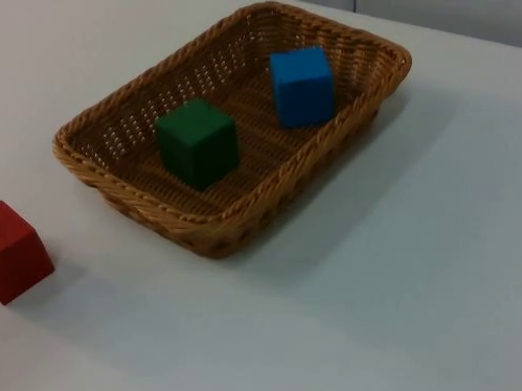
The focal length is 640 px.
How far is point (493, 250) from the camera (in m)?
0.509
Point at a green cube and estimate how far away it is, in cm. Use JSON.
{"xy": [197, 141], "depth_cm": 51.7}
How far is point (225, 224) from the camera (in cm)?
45.1
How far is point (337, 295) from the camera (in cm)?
48.7
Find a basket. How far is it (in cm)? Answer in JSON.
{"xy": [213, 225], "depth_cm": 45.0}
